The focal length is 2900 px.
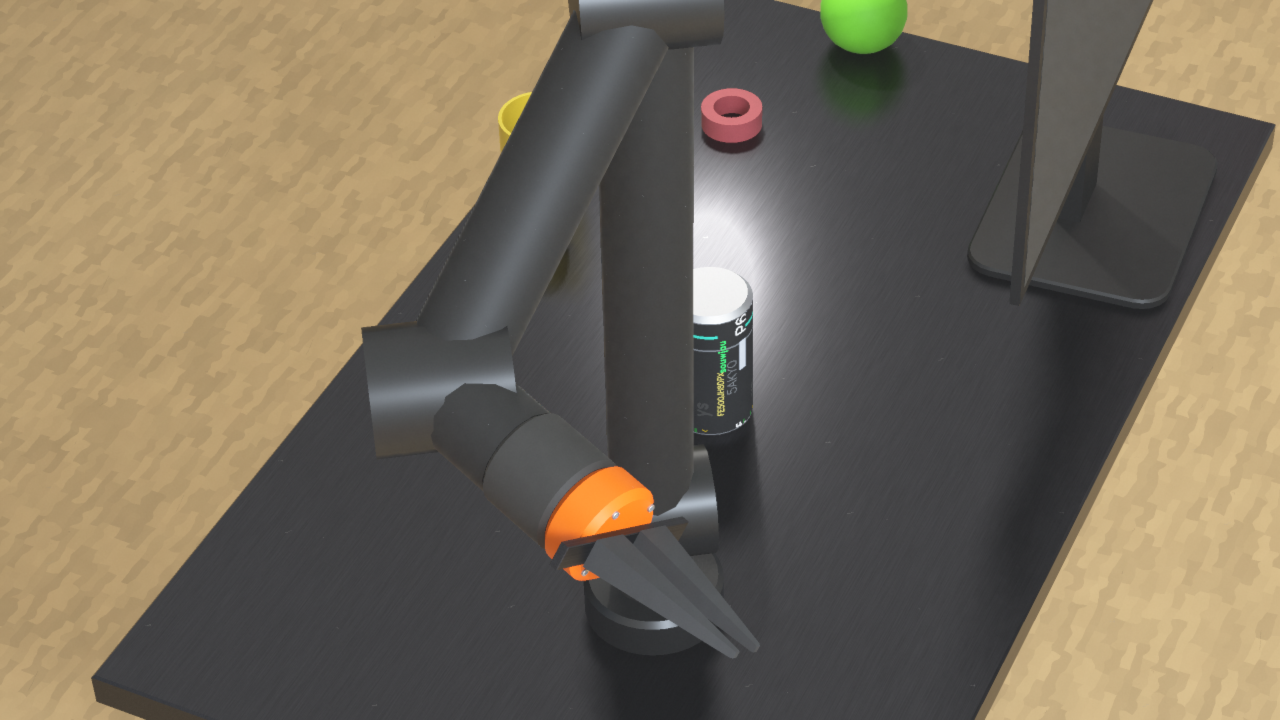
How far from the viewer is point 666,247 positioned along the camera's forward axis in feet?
5.982

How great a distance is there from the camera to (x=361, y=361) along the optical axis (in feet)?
7.626

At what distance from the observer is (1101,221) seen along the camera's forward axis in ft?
7.928

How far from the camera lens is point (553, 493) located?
1.615m

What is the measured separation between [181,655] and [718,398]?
0.451 metres

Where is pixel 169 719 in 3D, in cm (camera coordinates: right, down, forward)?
(-33.6, 25.7, 207.0)

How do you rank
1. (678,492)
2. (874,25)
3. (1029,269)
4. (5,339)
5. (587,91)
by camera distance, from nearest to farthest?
1. (587,91)
2. (678,492)
3. (1029,269)
4. (874,25)
5. (5,339)

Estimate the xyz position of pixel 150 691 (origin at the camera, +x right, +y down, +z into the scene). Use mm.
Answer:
(-349, 237, 2067)

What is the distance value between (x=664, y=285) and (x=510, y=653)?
36.8 cm

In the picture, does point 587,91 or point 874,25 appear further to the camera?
point 874,25

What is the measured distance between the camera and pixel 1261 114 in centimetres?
369.3

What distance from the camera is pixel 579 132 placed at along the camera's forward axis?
167.2 cm

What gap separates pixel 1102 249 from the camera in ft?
7.840

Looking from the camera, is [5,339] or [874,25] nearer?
[874,25]

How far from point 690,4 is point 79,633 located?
1.611m

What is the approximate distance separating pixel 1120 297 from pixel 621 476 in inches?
32.83

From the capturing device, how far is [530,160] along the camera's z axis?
1.673 metres

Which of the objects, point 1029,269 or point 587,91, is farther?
point 1029,269

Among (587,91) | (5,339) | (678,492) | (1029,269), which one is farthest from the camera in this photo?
(5,339)

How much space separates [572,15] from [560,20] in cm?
220.5

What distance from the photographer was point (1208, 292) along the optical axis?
343.8 cm

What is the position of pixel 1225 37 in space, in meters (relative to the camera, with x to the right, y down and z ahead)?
(0.772, -0.425, 3.819)

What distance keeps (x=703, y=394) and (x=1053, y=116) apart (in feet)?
1.117
